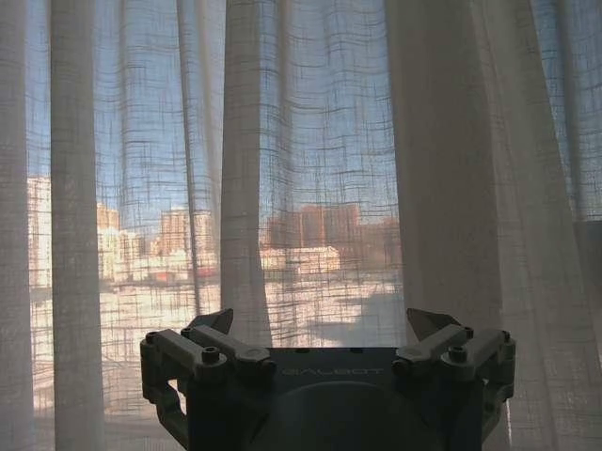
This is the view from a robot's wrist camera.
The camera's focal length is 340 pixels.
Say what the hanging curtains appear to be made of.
Thin, sheer woven fabric
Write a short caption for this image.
Robot gripper facing a sheer-curtained window
Estimate the camera's range to pixel 521,256. No need to be exact.
50 centimetres
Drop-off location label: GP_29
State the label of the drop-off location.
GP_29
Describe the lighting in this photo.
Backlit by daylight, with a dark foreground
